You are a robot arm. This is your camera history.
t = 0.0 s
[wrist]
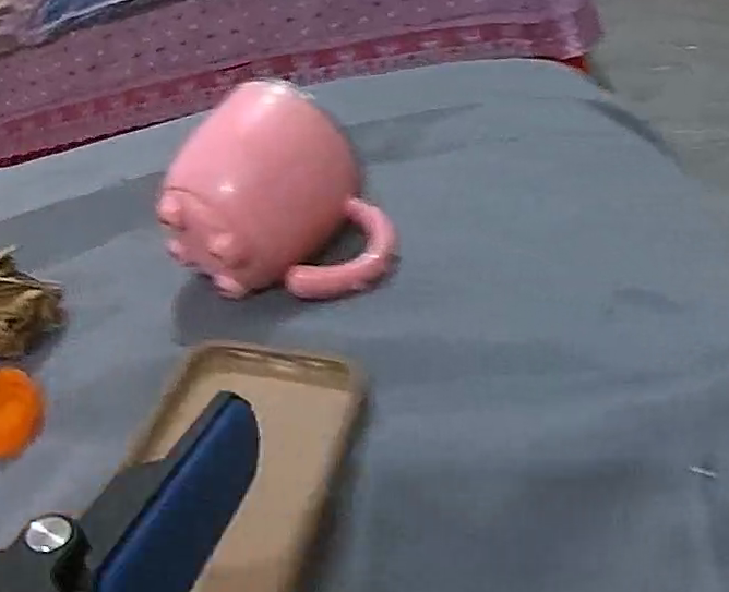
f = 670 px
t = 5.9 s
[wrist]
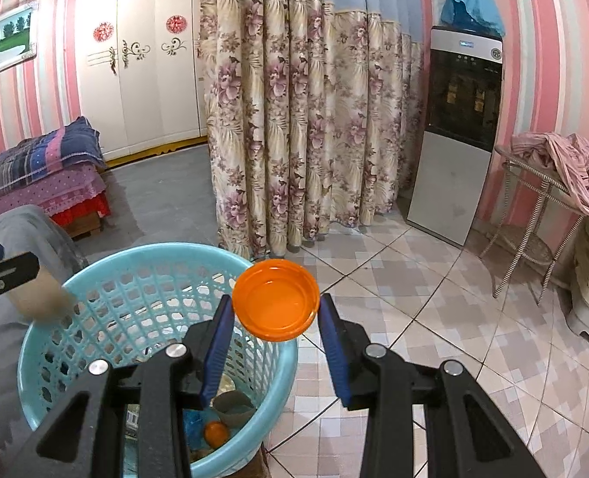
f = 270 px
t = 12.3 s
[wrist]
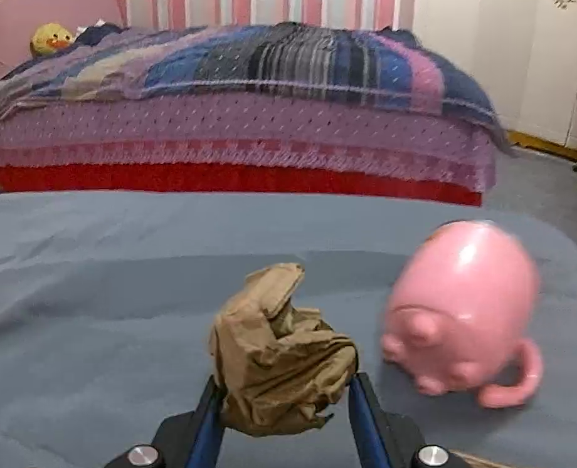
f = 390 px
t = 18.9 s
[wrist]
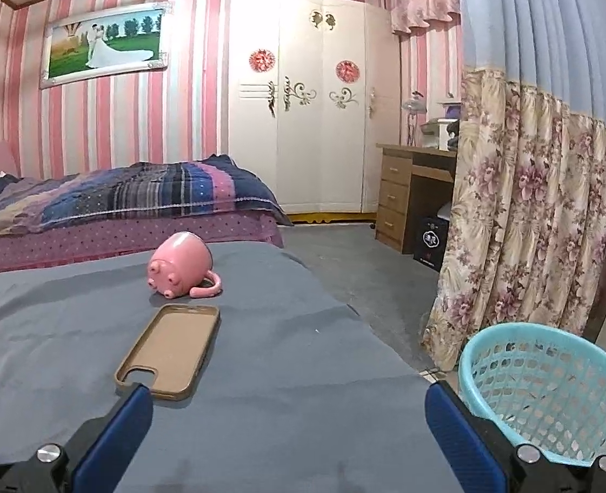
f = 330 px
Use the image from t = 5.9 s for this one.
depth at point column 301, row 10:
57.9 cm
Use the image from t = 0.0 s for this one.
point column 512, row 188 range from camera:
30.9 cm
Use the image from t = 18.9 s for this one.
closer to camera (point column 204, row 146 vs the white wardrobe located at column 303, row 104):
the white wardrobe located at column 303, row 104
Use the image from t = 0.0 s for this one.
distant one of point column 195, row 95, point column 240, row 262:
point column 195, row 95
